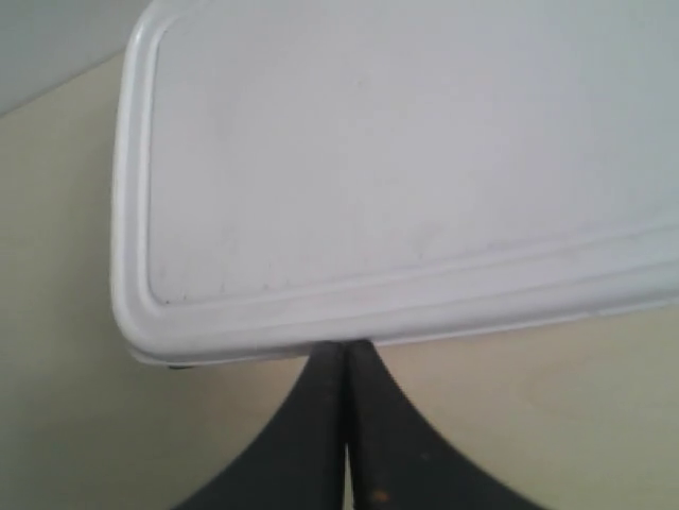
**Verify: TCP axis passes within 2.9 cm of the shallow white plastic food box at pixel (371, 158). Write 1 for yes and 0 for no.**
0

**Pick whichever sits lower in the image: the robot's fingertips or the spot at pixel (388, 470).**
The spot at pixel (388, 470)

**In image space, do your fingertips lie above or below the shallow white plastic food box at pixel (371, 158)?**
Below

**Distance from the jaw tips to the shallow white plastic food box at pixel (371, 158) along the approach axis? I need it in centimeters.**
About 4.0 cm

